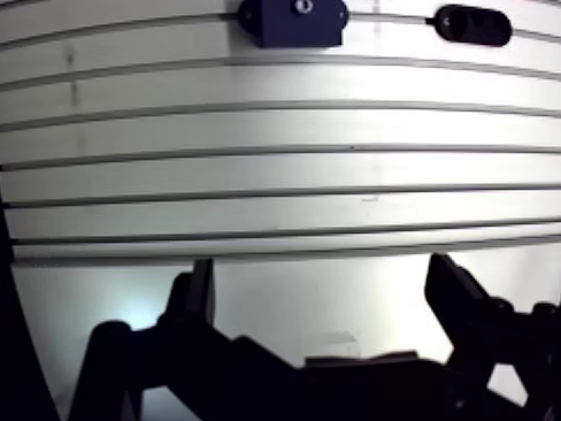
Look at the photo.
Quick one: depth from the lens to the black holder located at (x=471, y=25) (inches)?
16.8 inches from the camera.
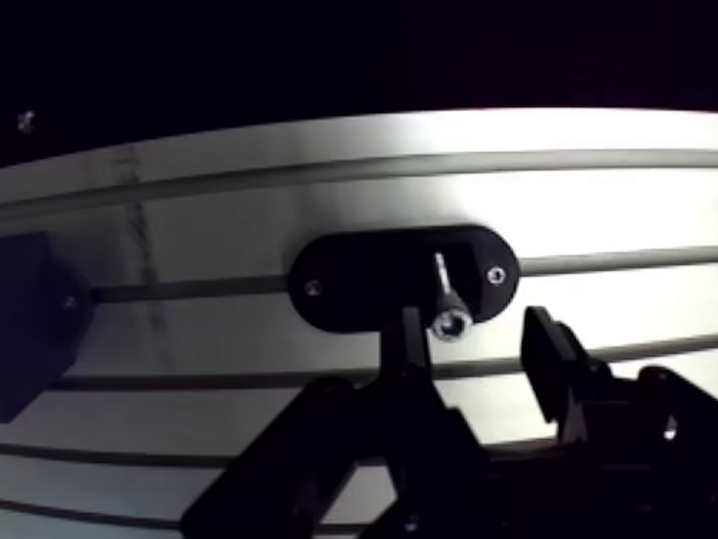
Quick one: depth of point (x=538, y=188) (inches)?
9.5 inches from the camera.
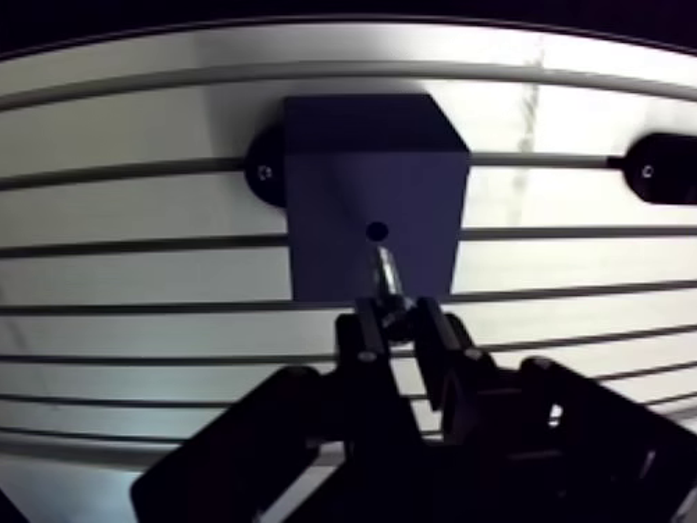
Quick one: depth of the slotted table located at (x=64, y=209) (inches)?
11.0 inches from the camera.
